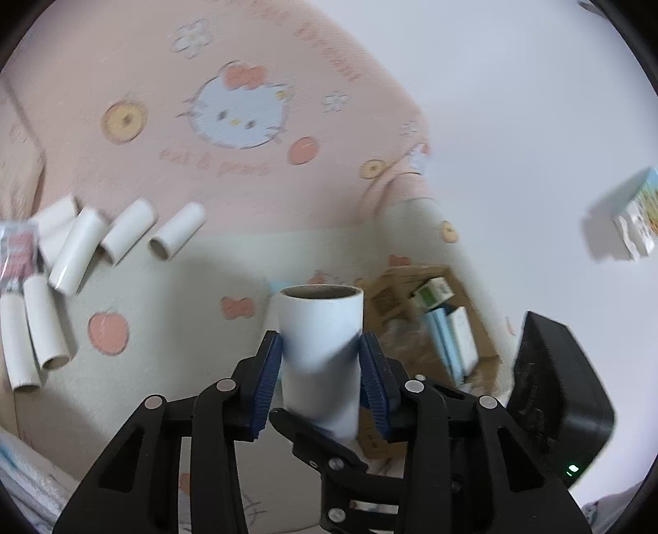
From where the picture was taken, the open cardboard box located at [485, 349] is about 44.4 cm away.
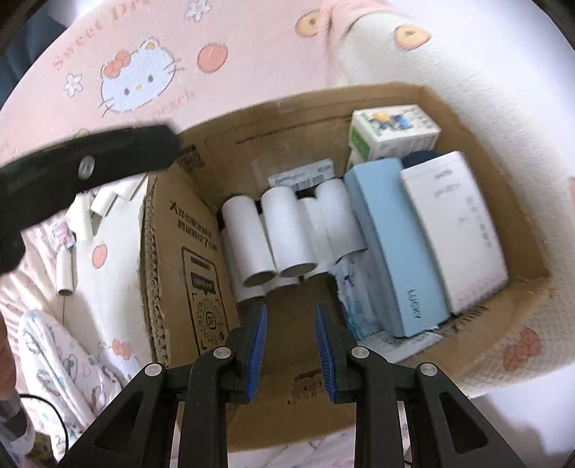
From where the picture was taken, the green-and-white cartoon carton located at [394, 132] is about 19.5 cm away.
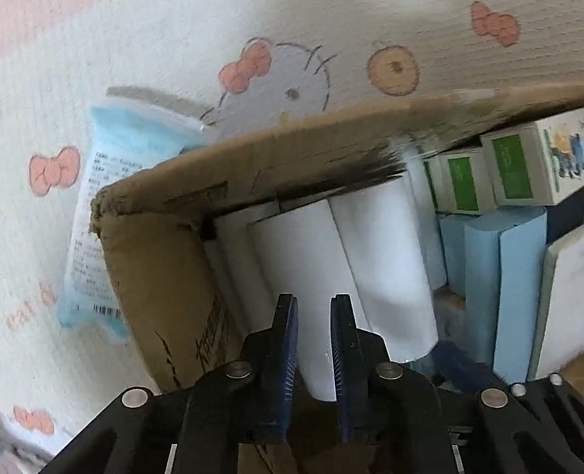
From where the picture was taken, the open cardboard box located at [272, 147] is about 9.5 cm away.
